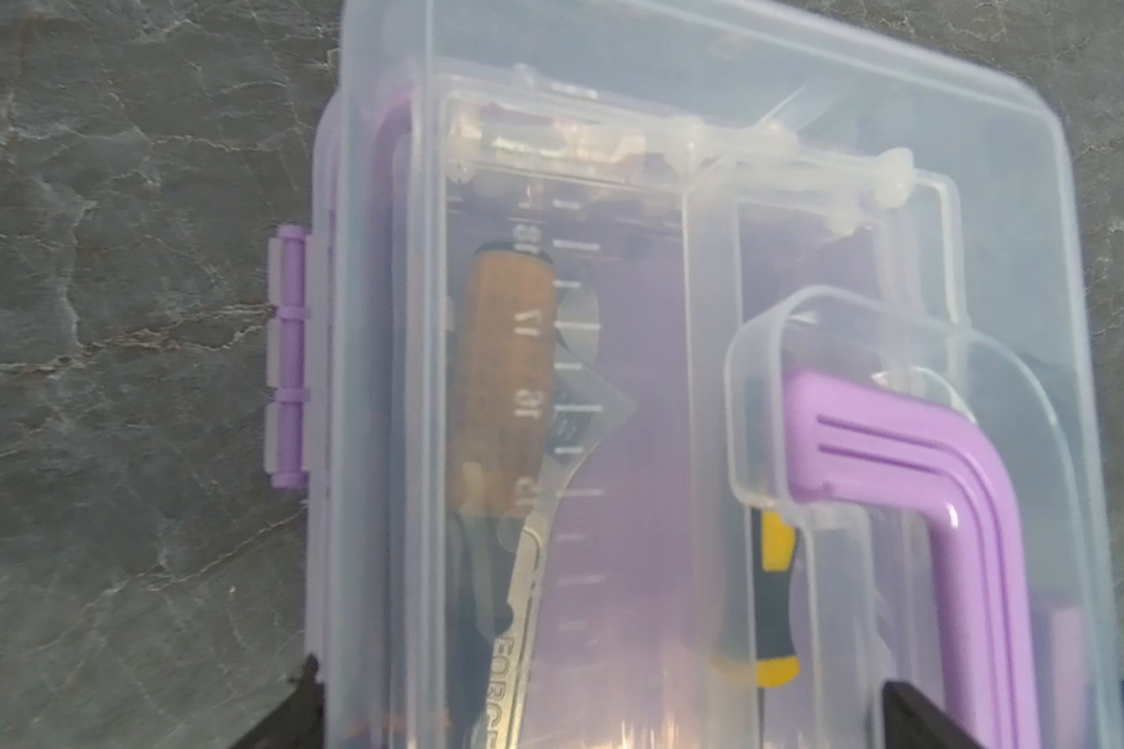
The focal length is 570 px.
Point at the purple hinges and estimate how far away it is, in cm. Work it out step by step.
Location: (288, 356)
Endpoints: (286, 225), (286, 489)
Apparent size = 489 - 225 = 264 px
Physical size ~ 4.8 cm
Distance from the camera = focal length * physical size / apparent size = 570 * 4.8 / 264 = 10.4 cm
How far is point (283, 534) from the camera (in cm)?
17.1
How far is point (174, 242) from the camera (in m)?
0.169
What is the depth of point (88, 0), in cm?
16.7
